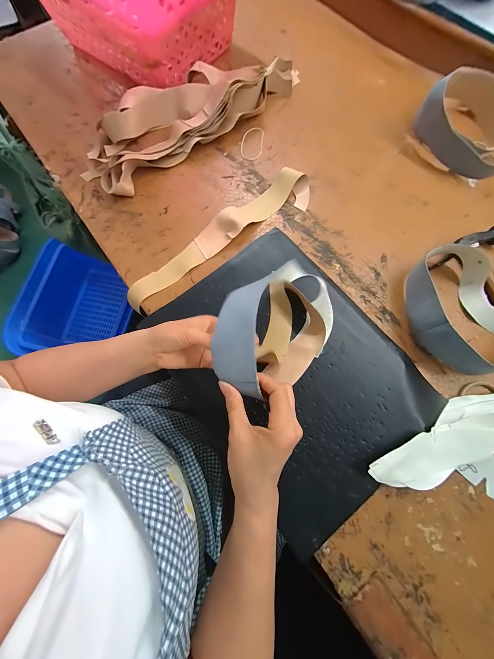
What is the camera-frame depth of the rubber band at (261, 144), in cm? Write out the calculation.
Opposite edges: (254, 127), (250, 161)
True size across the line of sight ≈ 7.8 cm
Apparent size = √((254 − 250)² + (161 − 127)²) = 34 px
Focal length ≈ 220 px
Depth = focal length × true size / apparent size = 220 × 7.8 / 34 = 50.5 cm
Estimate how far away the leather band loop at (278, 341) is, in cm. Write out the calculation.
Opposite edges: (291, 260), (292, 385)
True size across the line of sight ≈ 17.6 cm
Apparent size = √((292 − 291)² + (385 − 260)²) = 125 px
Depth = focal length × true size / apparent size = 220 × 17.6 / 125 = 31.0 cm
